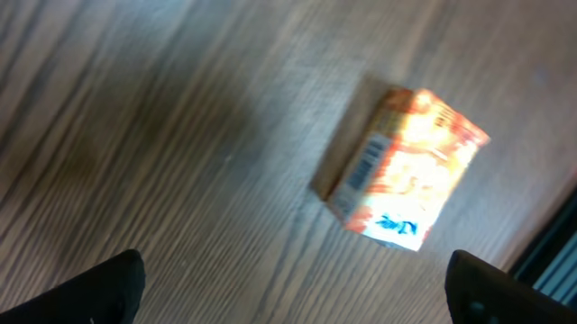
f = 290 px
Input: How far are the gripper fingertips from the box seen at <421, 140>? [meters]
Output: 0.084 meters
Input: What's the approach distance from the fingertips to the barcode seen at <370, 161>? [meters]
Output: 0.056 meters
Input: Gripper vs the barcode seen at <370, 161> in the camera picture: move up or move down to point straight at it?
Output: Up
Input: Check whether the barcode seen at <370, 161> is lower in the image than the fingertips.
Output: No
